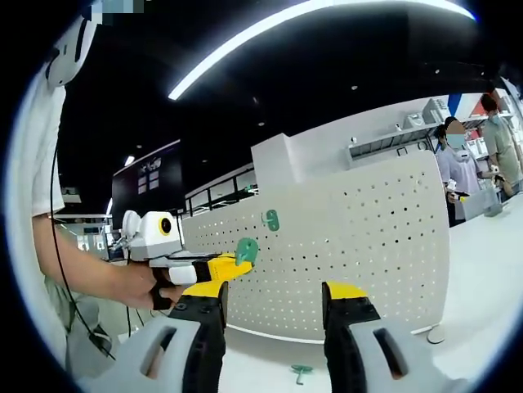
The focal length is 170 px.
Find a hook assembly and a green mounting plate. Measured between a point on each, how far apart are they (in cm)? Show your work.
Hook assembly: at (245, 248), depth ≈ 19.0 cm
Green mounting plate: at (270, 220), depth ≈ 36.2 cm
Offset across the image ≈ 3.1 cm
Depth offset = 36.2 - 19.0 = 17.2 cm
Distance = sqrt(offset across the image^2 + depth offset^2) = sqrt(3.1^2 + 17.2^2) = 17.5 cm
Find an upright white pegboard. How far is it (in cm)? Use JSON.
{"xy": [351, 237], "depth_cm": 28.1}
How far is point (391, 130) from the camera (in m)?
2.12
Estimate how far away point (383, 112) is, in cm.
216.5
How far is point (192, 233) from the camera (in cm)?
50.6
